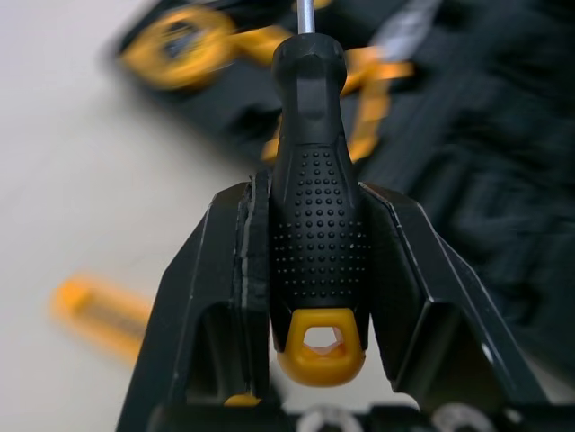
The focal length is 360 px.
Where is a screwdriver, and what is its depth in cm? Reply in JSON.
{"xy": [320, 247], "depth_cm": 7.2}
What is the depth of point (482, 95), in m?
0.205
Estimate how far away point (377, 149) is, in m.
0.196
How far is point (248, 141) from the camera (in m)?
0.204
